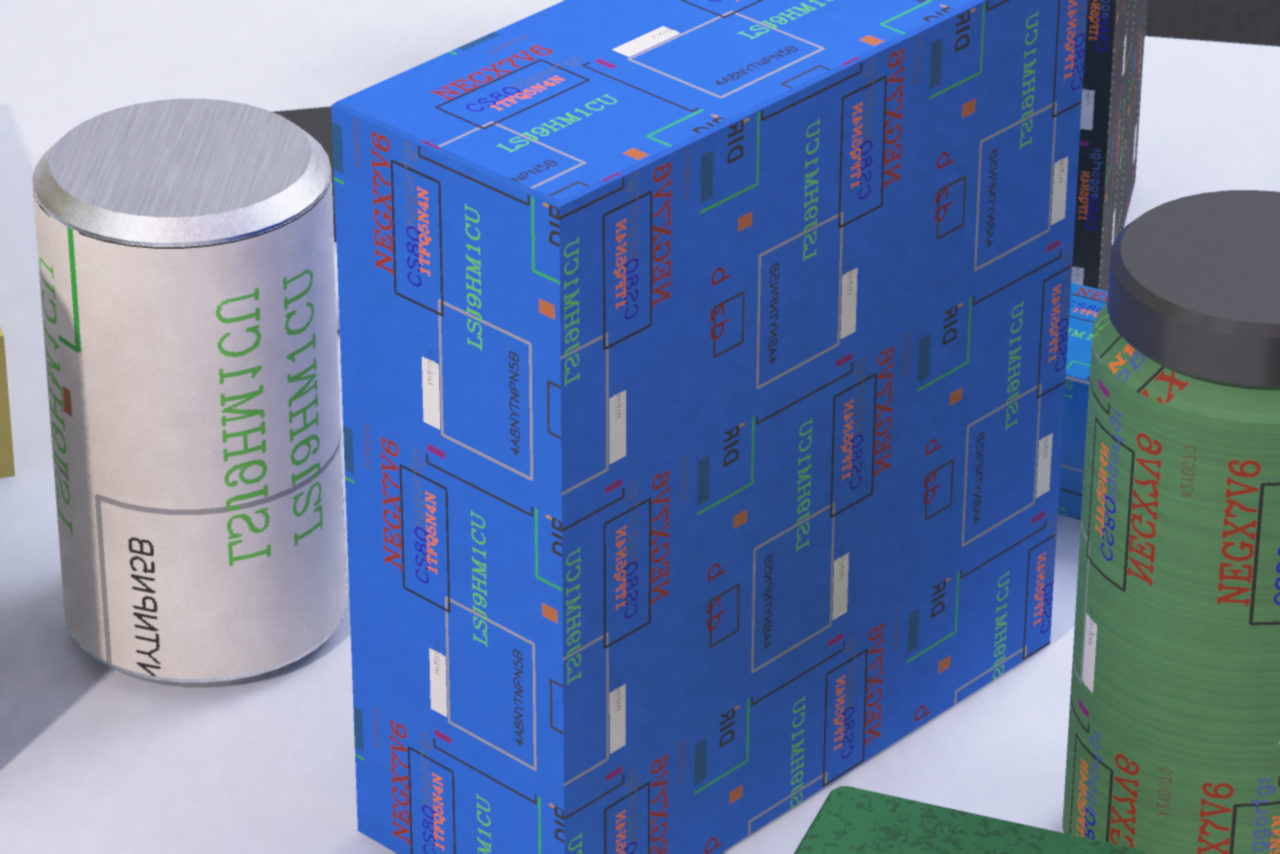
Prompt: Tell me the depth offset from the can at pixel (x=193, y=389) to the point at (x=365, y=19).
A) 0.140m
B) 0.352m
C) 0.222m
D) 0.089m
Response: B

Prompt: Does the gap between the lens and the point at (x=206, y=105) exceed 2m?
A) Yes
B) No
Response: B

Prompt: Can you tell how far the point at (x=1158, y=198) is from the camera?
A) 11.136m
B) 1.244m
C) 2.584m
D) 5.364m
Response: B

